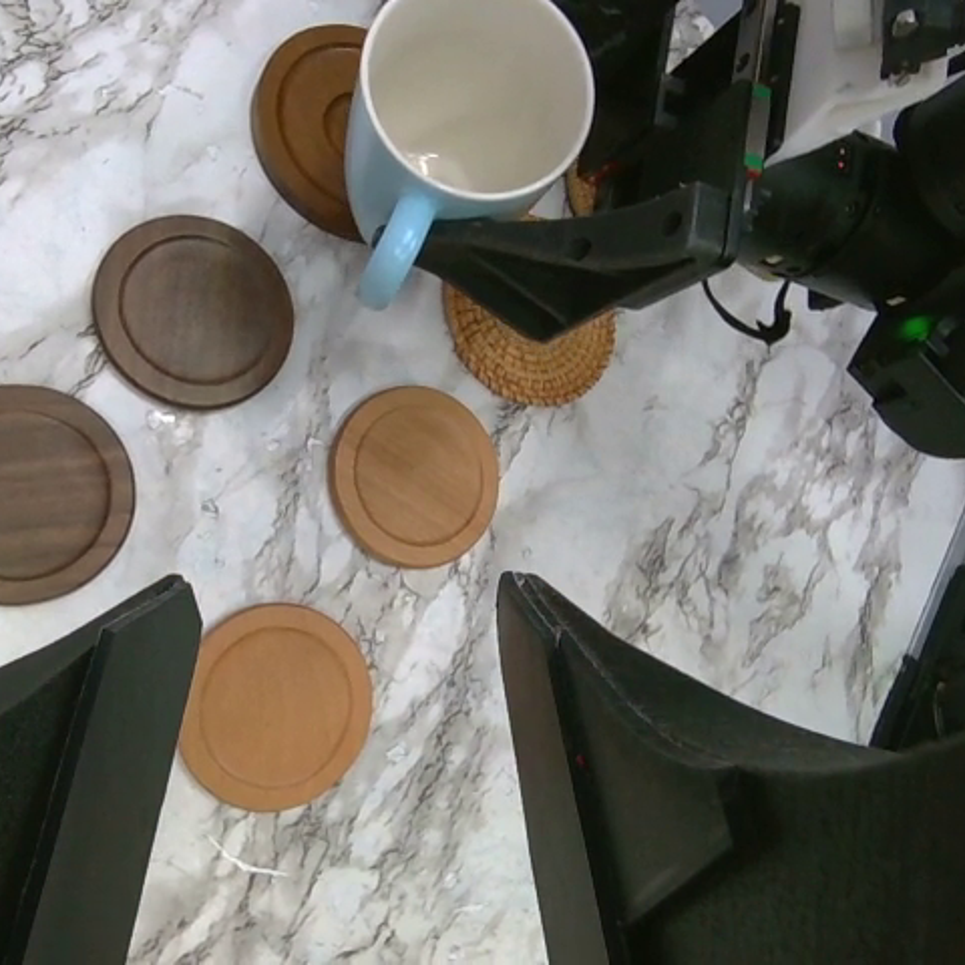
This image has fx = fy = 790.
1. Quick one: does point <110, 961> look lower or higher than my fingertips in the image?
Lower.
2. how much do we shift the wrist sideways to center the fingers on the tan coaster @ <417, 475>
2.5 cm right.
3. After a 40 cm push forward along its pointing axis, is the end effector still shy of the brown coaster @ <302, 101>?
No.
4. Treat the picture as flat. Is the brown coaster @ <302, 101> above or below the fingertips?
Above.
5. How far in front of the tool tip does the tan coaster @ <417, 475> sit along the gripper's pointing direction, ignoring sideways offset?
About 17.4 cm.
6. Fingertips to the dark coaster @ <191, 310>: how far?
About 24.0 cm.
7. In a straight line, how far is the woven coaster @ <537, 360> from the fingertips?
About 30.2 cm.
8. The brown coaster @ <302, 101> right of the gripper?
No.
